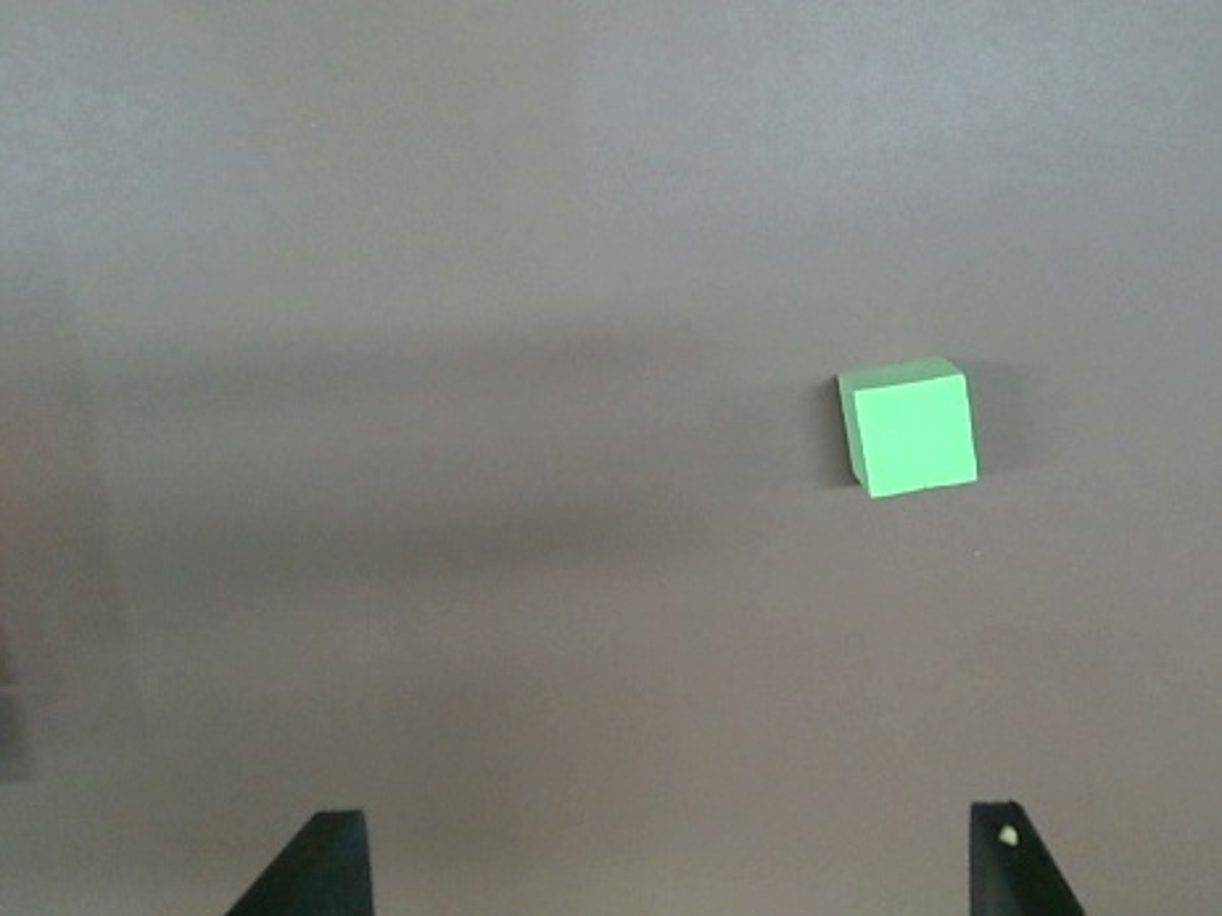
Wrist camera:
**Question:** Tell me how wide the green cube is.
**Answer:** Best guess: 6.4 cm.

